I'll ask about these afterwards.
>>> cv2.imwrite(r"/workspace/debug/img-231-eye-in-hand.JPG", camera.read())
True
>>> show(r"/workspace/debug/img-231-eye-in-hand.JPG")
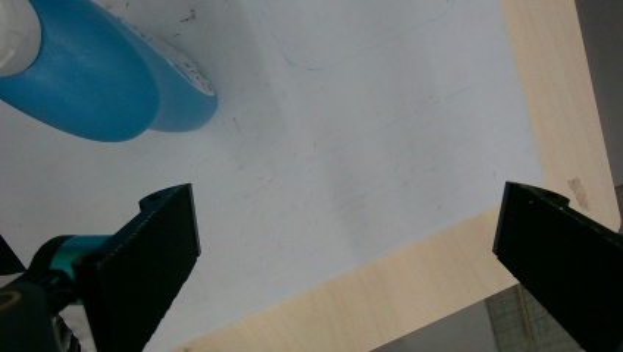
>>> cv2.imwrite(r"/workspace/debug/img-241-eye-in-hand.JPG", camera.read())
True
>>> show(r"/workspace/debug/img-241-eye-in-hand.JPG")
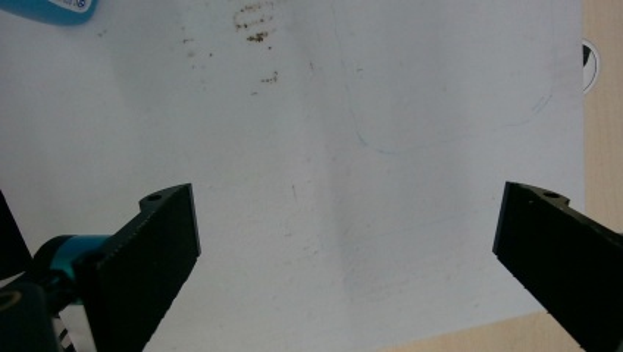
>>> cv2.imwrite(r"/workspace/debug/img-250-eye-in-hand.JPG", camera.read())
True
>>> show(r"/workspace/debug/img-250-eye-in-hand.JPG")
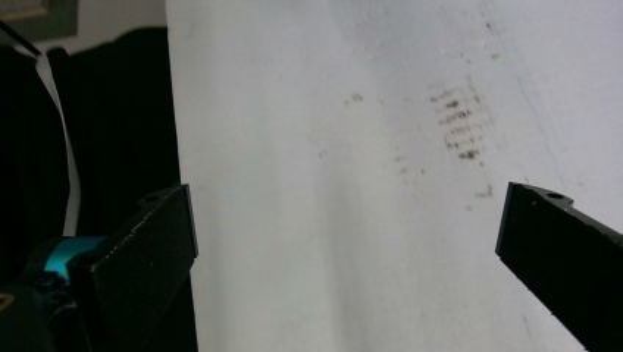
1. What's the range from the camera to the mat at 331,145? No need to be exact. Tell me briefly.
The mat at 331,145 is at a depth of 0.27 metres.
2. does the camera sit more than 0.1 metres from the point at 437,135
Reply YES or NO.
YES
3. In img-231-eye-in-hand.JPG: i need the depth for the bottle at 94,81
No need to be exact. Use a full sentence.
The distance from the camera to the bottle at 94,81 comes out to 0.12 metres.
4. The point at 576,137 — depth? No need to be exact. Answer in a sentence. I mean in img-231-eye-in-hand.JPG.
Along the camera's viewing axis, the point at 576,137 is 0.34 metres out.
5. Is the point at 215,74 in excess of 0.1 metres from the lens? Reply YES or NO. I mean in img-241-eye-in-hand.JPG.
YES
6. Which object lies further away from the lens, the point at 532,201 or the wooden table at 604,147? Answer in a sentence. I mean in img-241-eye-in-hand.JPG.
Of the two, the point at 532,201 and the wooden table at 604,147, the farther is the wooden table at 604,147.
